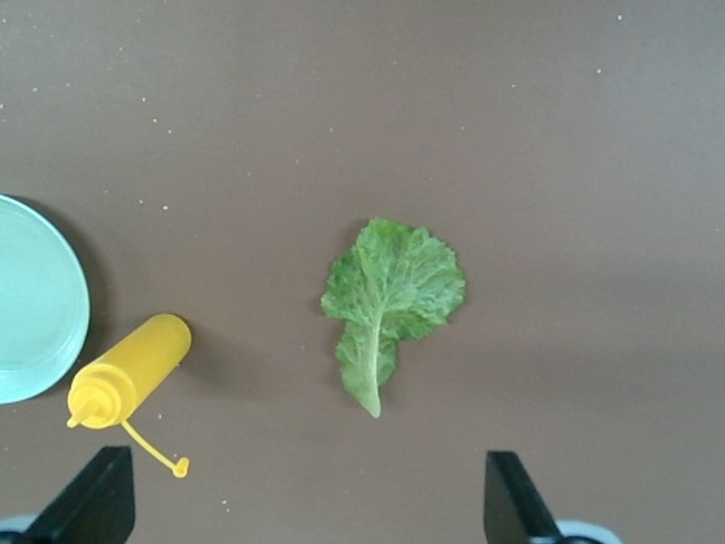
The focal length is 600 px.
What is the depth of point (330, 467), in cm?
57.9
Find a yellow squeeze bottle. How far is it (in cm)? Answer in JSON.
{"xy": [110, 386], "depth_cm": 41.0}
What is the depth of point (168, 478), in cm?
58.6
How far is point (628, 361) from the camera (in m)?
0.55
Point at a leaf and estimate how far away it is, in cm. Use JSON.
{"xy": [397, 285], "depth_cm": 52.5}
